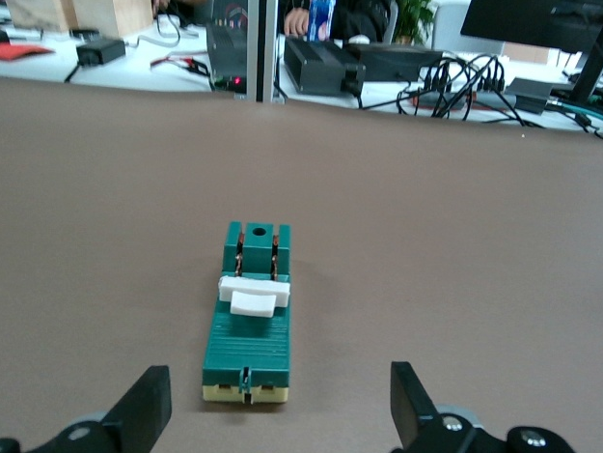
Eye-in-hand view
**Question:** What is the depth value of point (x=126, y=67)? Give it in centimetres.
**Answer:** Maybe 69.6cm.

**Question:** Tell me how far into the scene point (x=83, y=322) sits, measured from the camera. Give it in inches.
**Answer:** It's roughly 8.9in from the lens.

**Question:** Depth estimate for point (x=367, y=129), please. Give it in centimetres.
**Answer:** 54.5cm or so.

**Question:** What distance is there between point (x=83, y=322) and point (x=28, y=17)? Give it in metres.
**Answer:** Around 0.968m.

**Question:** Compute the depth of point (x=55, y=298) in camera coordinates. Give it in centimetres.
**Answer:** About 23.8cm.

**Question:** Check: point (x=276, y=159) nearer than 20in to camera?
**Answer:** yes

